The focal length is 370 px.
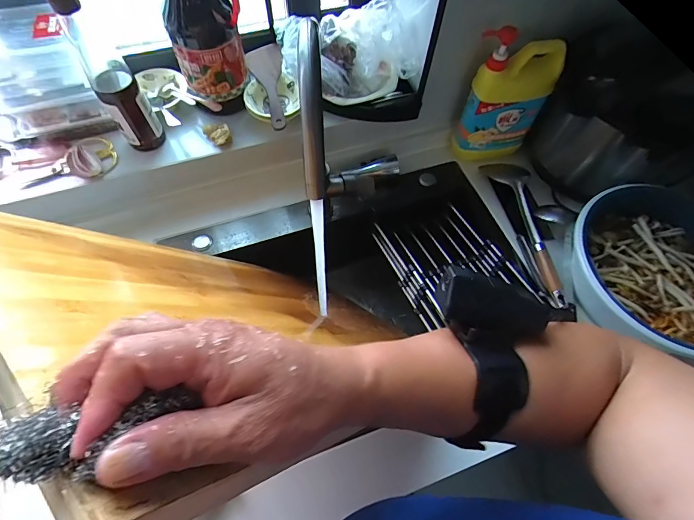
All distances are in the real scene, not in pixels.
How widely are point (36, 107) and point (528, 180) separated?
0.900 meters

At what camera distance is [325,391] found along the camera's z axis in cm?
19.3

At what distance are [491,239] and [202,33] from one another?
0.613 metres

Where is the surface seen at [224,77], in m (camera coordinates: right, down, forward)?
(-0.211, -0.314, 0.642)

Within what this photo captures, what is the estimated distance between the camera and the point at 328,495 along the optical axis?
1.721 feet

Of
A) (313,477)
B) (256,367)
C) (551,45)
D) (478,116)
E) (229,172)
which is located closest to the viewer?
(256,367)

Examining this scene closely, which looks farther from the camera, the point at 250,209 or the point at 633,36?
the point at 250,209

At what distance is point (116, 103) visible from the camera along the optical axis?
0.575m

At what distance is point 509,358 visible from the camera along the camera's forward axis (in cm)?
24.4

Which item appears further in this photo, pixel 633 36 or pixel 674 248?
pixel 674 248

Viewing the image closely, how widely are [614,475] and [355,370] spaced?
0.168 meters

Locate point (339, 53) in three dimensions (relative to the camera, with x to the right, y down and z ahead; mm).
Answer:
(-13, -373, 674)

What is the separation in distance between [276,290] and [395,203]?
1.099 ft

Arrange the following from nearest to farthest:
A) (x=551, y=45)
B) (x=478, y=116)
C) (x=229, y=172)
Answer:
(x=551, y=45) → (x=478, y=116) → (x=229, y=172)

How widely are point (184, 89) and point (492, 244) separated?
65.2 centimetres

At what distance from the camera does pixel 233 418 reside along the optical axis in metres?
0.171

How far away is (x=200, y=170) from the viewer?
0.768 meters

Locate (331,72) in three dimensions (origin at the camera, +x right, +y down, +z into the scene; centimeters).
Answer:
(-2.7, -32.8, 65.5)

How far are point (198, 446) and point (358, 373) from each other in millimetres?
87

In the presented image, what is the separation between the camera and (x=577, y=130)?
645 mm

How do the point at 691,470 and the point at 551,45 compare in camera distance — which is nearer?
the point at 691,470

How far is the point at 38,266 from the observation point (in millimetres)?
321

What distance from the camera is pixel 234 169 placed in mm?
773
